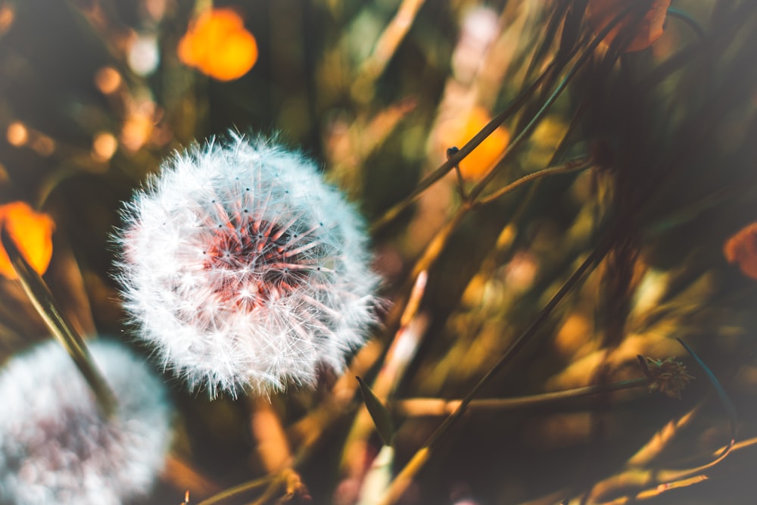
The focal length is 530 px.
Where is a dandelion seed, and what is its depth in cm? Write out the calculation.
Location: (246, 269)
Endpoints: (151, 180), (344, 360)
Size in pixels = √((344 - 151)² + (360 - 180)²) = 264 px
True size ≈ 4.2 cm
Depth = focal length × true size / size in pixels = 530 × 4.2 / 264 = 8.4 cm
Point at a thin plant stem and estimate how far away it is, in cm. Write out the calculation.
Location: (508, 402)
Endpoints: (392, 411), (646, 384)
Size in pixels = √((646 - 392)² + (411 - 384)²) = 255 px
True size ≈ 4.4 cm
Depth = focal length × true size / size in pixels = 530 × 4.4 / 255 = 9.1 cm
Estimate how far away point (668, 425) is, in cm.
9.2
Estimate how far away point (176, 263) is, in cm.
8.5
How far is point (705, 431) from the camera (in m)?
0.09
